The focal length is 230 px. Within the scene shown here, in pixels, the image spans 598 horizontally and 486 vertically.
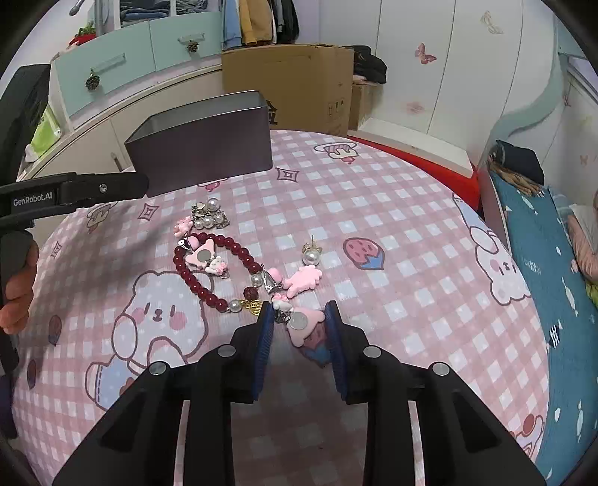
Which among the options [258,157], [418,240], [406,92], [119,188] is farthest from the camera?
[406,92]

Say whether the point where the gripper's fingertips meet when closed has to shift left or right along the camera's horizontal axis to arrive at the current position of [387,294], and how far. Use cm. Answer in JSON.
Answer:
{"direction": "right", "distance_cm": 5.4}

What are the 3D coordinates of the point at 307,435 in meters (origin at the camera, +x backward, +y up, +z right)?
(-0.087, -0.091, 0.004)

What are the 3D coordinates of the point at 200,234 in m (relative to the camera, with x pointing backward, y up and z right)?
(-0.161, 0.012, -0.074)

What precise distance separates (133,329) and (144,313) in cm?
1.4

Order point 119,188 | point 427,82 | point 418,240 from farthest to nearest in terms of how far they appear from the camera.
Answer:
point 427,82 → point 418,240 → point 119,188

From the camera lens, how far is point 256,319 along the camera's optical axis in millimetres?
128

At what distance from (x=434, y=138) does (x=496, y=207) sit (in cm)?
58.4

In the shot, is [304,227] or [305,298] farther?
[304,227]

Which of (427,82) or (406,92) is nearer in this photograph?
(427,82)

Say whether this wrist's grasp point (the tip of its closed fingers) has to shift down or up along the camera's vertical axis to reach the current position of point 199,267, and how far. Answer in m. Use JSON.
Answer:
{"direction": "up", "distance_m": 0.025}

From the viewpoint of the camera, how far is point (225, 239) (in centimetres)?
15.9

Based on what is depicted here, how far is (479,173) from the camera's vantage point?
0.99m

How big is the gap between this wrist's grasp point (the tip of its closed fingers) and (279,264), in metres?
0.04

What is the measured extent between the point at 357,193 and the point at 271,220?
0.08 m

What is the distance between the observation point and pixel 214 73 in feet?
2.25

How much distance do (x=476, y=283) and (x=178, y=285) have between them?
21.7 cm

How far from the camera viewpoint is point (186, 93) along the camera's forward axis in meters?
0.63

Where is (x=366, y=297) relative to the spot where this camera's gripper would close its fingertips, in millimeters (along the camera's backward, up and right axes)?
(-7, 8, 39)

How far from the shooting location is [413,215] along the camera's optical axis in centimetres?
18.1

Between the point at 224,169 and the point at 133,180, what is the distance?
10.4cm

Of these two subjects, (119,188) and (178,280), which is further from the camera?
(178,280)

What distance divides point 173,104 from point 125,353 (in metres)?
0.85

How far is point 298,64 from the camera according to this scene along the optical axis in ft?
1.85

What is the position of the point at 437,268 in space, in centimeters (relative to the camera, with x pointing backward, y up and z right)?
(-14.7, -1.3, 10.0)

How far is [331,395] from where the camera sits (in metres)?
0.10

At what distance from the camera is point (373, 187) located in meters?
0.21
